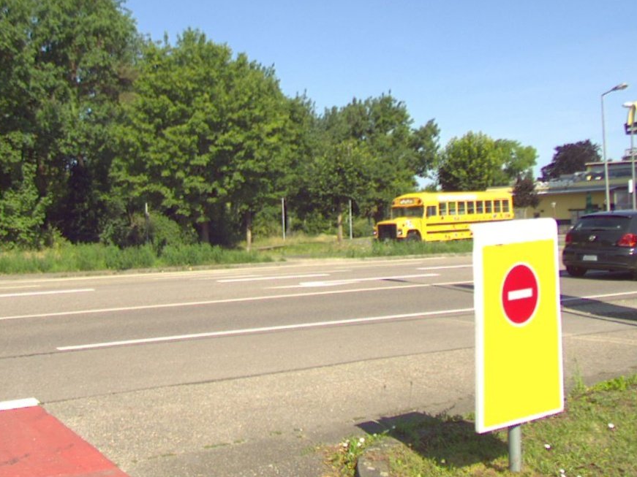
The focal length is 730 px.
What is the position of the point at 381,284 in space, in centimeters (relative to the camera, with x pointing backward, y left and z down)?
(-1451, -113, 85)

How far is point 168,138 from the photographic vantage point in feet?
92.2

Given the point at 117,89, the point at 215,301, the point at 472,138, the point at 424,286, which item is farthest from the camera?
the point at 472,138

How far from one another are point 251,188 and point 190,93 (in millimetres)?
5443

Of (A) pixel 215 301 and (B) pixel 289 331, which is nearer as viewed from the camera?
(B) pixel 289 331

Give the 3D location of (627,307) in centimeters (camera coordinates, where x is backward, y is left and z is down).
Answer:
(-1156, -430, 95)

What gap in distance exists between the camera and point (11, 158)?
34.7 metres

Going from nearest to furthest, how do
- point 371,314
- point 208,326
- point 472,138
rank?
point 208,326, point 371,314, point 472,138

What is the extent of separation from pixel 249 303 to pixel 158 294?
2.11 m

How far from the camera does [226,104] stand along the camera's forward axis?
93.6 ft

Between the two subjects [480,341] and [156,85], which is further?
[156,85]

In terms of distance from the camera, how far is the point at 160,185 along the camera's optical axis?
2882 cm

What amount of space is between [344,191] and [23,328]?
1546 inches

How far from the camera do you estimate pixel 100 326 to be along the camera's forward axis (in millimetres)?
8470

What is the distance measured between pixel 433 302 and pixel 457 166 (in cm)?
3428

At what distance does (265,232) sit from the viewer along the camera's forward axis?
2651 inches

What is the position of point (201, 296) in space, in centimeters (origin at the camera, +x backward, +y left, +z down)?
(-1228, 199, 97)

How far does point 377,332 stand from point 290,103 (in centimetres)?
3301

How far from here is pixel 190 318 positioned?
935 cm

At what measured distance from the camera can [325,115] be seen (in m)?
74.4

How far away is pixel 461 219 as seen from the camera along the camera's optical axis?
1578 inches

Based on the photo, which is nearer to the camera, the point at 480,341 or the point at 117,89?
the point at 480,341

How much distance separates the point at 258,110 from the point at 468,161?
57.2 ft
